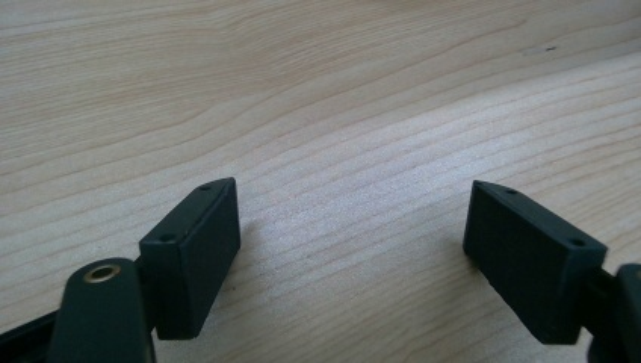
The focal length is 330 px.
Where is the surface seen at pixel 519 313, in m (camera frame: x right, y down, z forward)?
(0.043, 0.028, 0.069)

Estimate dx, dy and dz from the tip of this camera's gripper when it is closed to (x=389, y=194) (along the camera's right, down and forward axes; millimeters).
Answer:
(14, -2, 1)

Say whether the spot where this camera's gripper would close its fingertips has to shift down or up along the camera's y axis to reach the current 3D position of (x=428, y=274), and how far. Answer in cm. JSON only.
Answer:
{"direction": "down", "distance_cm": 2.2}

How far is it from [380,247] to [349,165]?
0.032 meters

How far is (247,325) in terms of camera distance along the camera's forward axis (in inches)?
3.66

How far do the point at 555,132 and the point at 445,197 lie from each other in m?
0.056

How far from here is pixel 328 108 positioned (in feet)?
0.432

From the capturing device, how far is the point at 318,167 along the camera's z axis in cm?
11.8

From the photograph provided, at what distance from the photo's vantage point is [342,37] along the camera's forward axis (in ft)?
0.501

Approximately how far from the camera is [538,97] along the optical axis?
5.31 inches

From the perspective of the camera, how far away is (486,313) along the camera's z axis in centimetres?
9.5

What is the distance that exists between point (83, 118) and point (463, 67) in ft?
0.523

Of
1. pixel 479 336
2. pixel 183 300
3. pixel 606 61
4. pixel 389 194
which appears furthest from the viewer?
pixel 606 61

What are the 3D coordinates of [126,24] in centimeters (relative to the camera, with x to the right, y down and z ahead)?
(-9.3, -7.5, 15.6)

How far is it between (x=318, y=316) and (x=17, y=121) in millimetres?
138

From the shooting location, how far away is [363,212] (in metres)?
0.110

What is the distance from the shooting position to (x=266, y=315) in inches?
3.72

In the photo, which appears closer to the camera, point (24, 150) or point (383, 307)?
point (383, 307)

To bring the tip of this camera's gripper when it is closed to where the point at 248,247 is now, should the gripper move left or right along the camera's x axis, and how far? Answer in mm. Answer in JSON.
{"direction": "left", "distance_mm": 33}

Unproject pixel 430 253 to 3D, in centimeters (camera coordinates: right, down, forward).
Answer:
(3.5, 2.3, 10.3)

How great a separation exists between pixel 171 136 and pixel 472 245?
4.41 inches

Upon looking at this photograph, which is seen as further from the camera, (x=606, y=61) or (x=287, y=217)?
(x=606, y=61)

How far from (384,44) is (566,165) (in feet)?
0.292

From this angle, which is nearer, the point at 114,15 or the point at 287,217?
the point at 287,217

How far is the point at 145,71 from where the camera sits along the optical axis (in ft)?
0.464

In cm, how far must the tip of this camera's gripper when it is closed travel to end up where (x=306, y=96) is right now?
5.0

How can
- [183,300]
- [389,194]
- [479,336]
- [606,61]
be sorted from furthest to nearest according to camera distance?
[606,61], [389,194], [479,336], [183,300]
